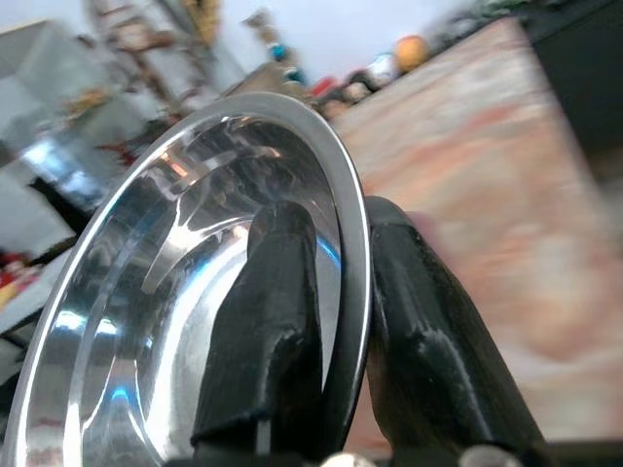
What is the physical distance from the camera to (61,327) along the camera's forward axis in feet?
0.52

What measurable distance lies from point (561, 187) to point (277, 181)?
29.1cm

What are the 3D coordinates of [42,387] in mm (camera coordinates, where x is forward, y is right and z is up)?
(146, -98, -59)

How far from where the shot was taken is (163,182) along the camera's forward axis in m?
0.16

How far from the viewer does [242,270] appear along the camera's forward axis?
72mm

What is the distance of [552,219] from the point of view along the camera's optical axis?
0.987 ft

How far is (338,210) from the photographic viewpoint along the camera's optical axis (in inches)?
3.12

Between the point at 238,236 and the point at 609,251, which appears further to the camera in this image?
the point at 609,251

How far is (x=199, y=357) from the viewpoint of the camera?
0.522 feet

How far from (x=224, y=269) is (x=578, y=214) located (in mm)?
269

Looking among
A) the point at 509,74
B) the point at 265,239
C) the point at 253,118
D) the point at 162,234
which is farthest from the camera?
the point at 509,74

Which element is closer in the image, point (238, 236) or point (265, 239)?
point (265, 239)

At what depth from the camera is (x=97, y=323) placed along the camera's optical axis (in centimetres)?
16.4

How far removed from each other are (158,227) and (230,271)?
0.04 meters

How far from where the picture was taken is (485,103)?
535mm

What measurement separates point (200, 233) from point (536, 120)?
1.366 feet

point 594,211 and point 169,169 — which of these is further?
point 594,211

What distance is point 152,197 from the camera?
0.17 meters

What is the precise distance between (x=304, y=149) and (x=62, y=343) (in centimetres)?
12.8

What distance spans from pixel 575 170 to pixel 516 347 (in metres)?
0.18

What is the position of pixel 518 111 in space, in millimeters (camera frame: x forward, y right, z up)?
(469, 257, 145)

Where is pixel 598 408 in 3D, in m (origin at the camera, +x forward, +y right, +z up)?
(0.188, 0.142, -0.086)

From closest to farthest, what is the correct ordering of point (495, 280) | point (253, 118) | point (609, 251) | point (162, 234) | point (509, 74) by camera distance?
point (253, 118), point (162, 234), point (609, 251), point (495, 280), point (509, 74)
